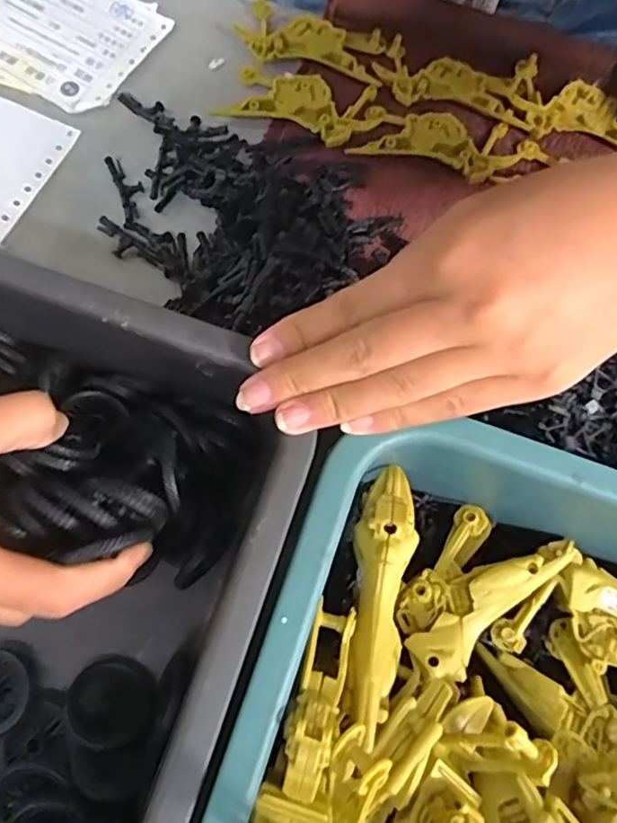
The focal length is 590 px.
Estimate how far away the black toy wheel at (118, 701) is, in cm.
27.5
